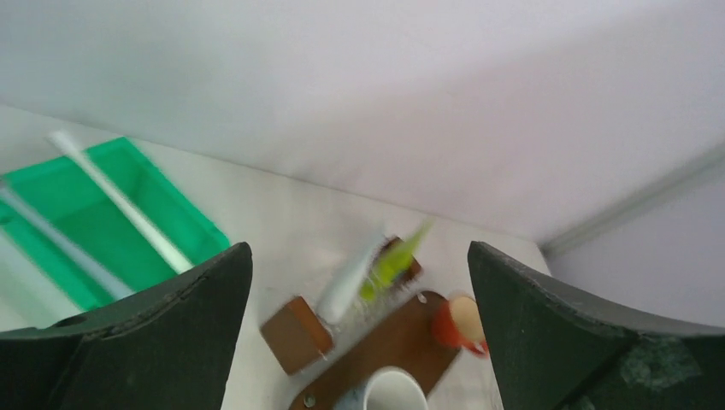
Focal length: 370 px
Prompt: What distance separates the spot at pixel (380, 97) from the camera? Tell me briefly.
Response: The spot at pixel (380, 97) is at a depth of 0.448 meters.

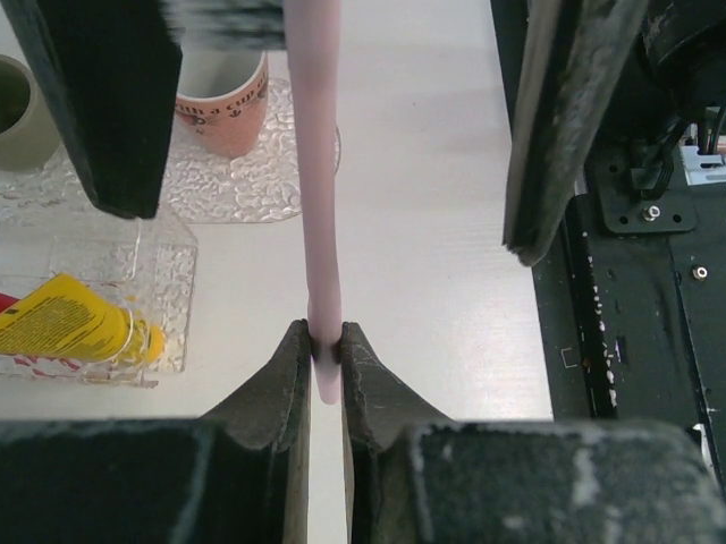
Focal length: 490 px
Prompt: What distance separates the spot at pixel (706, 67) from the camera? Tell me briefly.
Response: The spot at pixel (706, 67) is at a depth of 0.271 meters.

